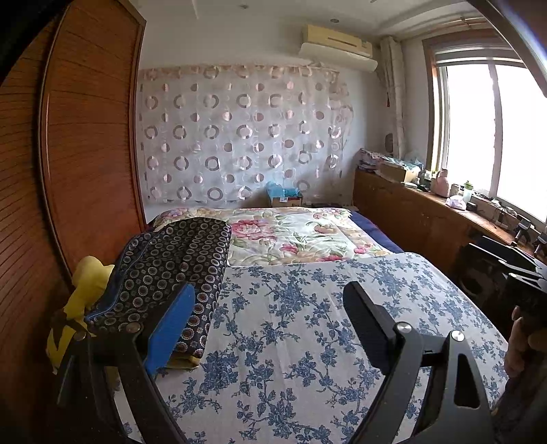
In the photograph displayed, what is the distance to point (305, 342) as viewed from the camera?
10.23 inches

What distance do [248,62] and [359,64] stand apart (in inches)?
43.93

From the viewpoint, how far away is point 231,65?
152.5 cm

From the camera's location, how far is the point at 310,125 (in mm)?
1870

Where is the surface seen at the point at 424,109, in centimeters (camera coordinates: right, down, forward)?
(146.9, -113.6, 132.9)

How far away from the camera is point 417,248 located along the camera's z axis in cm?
133.3

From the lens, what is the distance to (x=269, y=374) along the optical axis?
8.40 inches

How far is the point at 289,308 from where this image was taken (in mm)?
322

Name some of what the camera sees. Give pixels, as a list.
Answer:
- tall wood-framed window (492, 137)

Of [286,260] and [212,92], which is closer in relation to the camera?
[286,260]

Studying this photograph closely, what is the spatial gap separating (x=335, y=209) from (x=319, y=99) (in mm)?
1161

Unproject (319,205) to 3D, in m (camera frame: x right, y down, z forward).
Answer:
(0.524, -0.250, 2.111)

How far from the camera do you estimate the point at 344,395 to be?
0.179 m

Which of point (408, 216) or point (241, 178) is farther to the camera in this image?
point (241, 178)

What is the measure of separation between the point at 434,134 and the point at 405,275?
1796 mm

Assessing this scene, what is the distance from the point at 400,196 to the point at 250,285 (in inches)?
64.74

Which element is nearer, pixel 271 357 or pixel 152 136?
pixel 271 357

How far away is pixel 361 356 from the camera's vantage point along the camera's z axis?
0.228 metres
